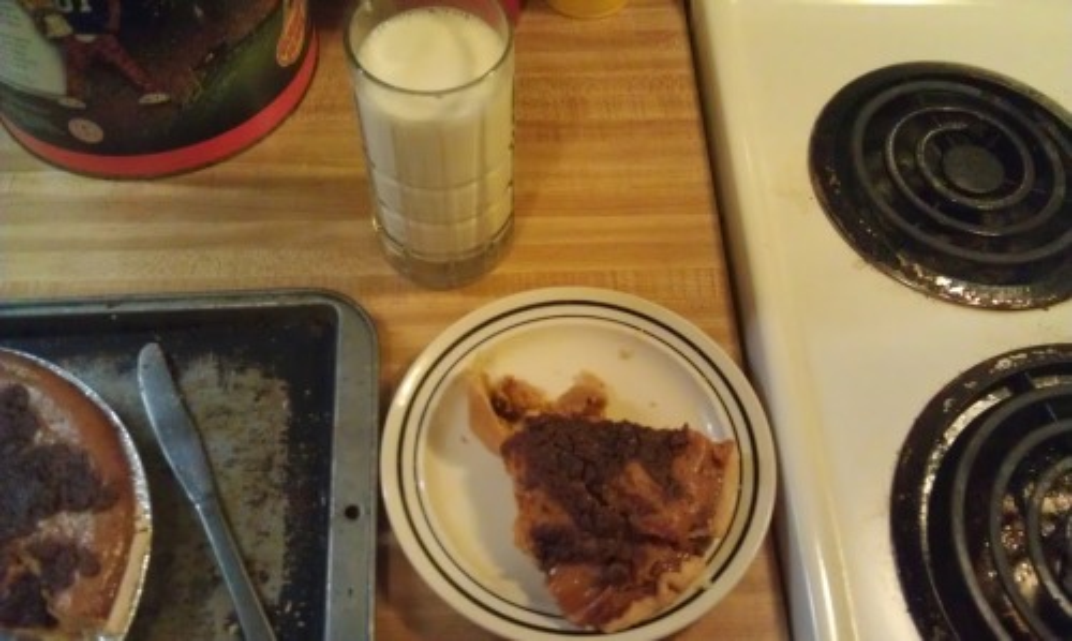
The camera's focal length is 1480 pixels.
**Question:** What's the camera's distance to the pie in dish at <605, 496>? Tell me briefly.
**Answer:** The pie in dish at <605, 496> has a depth from the camera of 67.5 centimetres.

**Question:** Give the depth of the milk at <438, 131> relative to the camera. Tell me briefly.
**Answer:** The camera sees the milk at <438, 131> at a depth of 69.0 centimetres.

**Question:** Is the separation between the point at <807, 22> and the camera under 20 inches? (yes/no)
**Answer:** no

